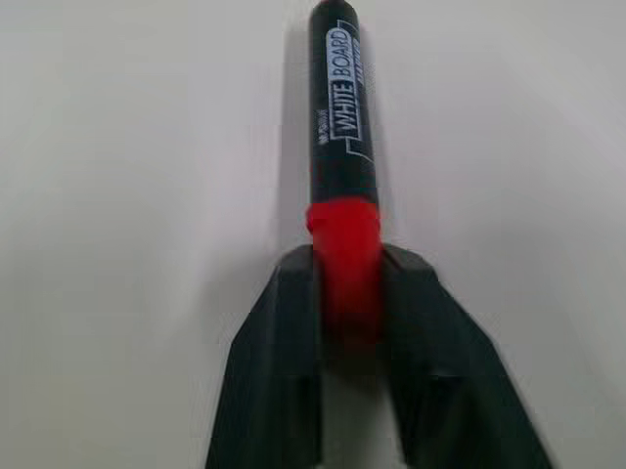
Checking point (334,327) against point (246,191), the one with less depth is point (334,327).
Checking the red marker at (342,136) against point (319,454), the one with less depth is point (319,454).
Checking point (275,94) against point (228,222), the one with less depth is point (228,222).
Checking point (333,70) against point (343,325), the one with less depth is point (343,325).
The 3D distance between the red marker at (342,136) and point (333,70) comes to 2.4 cm.
The vector from point (246,191) to point (319,454) has a length of 7.6 cm.
